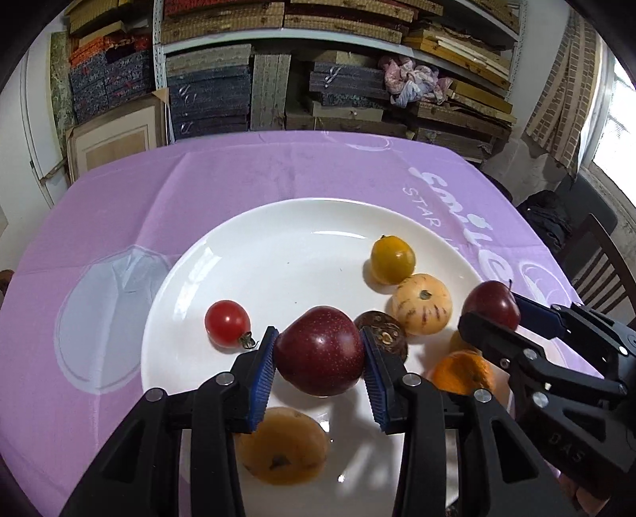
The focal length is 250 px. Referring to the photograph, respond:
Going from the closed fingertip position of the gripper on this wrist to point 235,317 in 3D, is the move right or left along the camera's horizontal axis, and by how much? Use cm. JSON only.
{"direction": "left", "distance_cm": 5.0}

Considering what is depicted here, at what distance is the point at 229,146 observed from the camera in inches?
14.86

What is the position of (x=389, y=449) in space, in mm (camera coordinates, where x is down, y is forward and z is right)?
(112, 119, 44)

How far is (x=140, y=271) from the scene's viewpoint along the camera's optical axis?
0.629 ft

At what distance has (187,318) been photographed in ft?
0.489

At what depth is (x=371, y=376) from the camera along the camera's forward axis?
89mm

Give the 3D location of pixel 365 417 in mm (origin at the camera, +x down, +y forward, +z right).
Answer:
(92, 133, 29)

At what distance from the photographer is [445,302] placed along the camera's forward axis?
0.153 meters

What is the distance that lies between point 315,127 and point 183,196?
3.121ft

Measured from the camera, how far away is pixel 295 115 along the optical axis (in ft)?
3.236

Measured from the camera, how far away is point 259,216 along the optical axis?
201 millimetres

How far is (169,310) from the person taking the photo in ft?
0.458

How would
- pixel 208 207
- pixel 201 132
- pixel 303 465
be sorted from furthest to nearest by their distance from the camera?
1. pixel 201 132
2. pixel 208 207
3. pixel 303 465

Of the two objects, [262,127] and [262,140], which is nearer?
[262,140]

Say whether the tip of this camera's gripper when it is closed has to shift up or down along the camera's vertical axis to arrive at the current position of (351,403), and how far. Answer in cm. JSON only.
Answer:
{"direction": "down", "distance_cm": 4.9}

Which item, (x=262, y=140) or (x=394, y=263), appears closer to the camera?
(x=394, y=263)

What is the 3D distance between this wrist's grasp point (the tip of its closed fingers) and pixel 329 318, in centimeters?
2.9

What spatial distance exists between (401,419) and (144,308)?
20.5cm

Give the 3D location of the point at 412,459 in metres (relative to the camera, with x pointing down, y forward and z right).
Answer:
(0.047, 0.044, 0.023)

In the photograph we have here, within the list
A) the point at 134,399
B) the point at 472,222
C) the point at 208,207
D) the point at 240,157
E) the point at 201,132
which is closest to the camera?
the point at 134,399

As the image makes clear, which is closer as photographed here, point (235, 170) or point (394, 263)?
point (394, 263)

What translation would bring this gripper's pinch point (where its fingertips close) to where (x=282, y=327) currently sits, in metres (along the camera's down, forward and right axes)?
(0.005, 0.039, -0.026)

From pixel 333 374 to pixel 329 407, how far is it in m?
0.061

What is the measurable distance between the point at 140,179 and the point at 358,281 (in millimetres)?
380

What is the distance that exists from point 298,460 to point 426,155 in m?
0.543

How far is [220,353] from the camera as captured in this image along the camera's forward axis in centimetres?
14.9

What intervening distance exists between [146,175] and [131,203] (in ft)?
0.271
